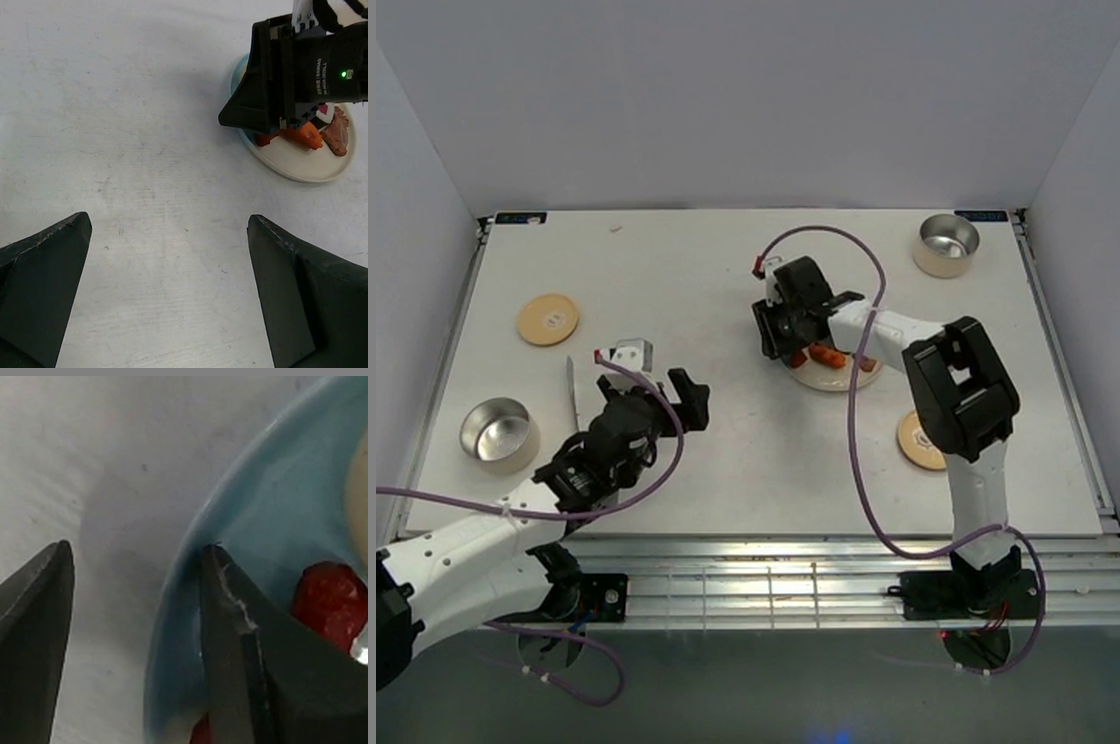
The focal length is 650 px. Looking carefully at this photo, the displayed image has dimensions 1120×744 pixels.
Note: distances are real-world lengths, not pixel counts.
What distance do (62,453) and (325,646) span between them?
3.47 inches

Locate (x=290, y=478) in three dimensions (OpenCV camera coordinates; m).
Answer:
(0.024, -0.018, 0.146)

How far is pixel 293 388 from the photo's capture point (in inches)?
5.72

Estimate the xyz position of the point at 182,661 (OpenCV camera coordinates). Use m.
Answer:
(-0.001, 0.025, 0.167)

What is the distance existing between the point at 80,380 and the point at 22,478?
0.028 meters

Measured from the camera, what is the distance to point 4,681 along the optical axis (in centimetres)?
8.8

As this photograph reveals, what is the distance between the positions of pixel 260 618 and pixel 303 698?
0.033m

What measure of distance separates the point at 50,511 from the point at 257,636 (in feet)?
0.272

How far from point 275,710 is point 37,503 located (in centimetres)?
11.4

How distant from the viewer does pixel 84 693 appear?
0.577 feet

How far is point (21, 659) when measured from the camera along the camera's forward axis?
0.098 metres

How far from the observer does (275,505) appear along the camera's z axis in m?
0.149

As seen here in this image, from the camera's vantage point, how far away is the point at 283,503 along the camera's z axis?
14.8cm

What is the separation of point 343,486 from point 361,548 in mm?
16

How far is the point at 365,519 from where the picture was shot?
13.5cm

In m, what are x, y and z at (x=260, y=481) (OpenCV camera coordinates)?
(0.017, -0.018, 0.147)

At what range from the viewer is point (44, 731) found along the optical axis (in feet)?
0.391

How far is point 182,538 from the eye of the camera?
0.522ft
